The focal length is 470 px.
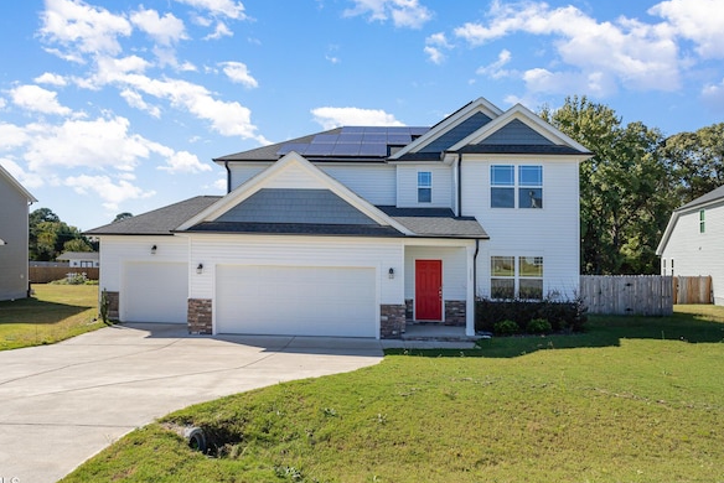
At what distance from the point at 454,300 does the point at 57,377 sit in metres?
11.4

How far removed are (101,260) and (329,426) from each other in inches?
523

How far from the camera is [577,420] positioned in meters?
6.96

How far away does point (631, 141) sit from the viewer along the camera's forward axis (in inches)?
1195

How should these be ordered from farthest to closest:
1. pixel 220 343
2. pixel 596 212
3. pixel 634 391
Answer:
1. pixel 596 212
2. pixel 220 343
3. pixel 634 391

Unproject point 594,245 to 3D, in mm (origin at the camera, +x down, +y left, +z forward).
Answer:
(281, -15157, 30349)

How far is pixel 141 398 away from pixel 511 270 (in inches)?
493

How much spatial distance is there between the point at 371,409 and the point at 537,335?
9.27 m

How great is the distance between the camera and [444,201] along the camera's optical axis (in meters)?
17.9

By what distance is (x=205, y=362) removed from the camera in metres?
10.5

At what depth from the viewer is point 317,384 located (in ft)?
26.7

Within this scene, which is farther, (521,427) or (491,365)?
(491,365)

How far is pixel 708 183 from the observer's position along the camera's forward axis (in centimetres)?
3853

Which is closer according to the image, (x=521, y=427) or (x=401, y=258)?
(x=521, y=427)

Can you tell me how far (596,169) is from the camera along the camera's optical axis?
98.1 ft

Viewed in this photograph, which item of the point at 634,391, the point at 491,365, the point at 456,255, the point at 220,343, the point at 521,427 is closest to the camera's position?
the point at 521,427

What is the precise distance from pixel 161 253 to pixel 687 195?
138ft

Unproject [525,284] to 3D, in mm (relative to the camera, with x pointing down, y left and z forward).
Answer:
(1490, -5690, 16303)

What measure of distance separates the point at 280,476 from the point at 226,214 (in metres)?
10.5

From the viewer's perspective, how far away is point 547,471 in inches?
226

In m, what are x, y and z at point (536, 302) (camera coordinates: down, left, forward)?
(2.03, -5.77, 15.46)

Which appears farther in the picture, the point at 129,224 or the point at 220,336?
the point at 129,224

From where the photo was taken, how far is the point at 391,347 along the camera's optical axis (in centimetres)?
1264
